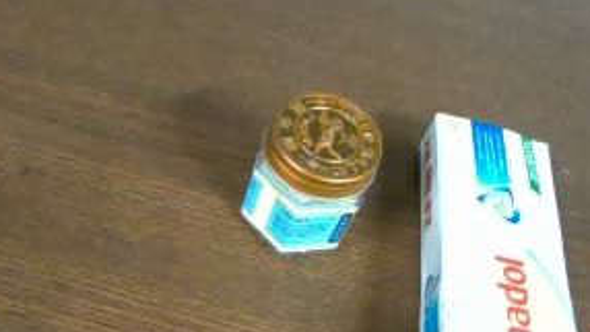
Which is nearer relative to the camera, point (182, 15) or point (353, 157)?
point (353, 157)

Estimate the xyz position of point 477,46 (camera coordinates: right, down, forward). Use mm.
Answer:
(99, -65, 362)

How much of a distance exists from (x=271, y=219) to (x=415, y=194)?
76mm

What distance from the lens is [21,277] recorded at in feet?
0.744

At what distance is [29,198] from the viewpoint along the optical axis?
0.245 meters

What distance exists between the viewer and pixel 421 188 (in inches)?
10.96

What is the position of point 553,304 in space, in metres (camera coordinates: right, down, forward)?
(0.088, 0.047, 0.235)

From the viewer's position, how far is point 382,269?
26.2 centimetres

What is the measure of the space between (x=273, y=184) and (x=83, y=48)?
126 mm

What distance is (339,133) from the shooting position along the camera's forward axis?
0.227 metres

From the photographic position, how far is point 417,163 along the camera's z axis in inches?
11.78

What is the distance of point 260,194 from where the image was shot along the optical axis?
0.240 meters

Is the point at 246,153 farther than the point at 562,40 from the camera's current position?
No

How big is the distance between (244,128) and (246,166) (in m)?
0.020

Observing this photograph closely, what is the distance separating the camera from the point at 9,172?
249 millimetres

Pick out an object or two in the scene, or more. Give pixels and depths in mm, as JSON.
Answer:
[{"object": "Panadol box", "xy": [498, 287], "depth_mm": 234}, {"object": "gold-lidded jar", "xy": [314, 170], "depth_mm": 218}]

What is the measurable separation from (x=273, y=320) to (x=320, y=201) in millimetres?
48

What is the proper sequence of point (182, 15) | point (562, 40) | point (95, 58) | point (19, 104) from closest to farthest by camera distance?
point (19, 104) → point (95, 58) → point (182, 15) → point (562, 40)
